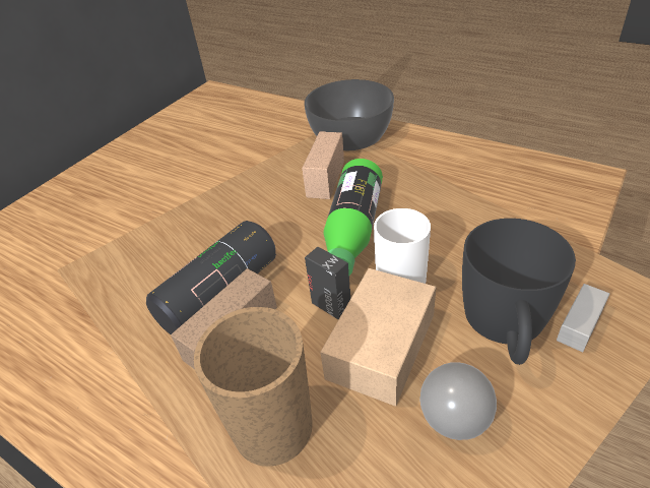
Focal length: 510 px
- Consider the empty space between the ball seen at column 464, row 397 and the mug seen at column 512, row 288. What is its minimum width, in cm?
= 2.9
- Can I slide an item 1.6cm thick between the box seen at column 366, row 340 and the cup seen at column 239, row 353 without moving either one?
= yep
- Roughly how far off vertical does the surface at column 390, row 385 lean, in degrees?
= 0
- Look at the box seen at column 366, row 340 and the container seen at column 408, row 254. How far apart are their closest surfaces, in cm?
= 0.9
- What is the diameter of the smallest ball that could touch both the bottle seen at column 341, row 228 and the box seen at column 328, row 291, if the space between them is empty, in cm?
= 1.3
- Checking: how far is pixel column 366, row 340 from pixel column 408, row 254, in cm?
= 9.4
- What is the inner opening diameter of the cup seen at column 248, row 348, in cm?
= 6.6
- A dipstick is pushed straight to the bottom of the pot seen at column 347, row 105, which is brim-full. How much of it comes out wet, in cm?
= 5.2
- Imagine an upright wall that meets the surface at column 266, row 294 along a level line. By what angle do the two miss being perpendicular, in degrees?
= 89
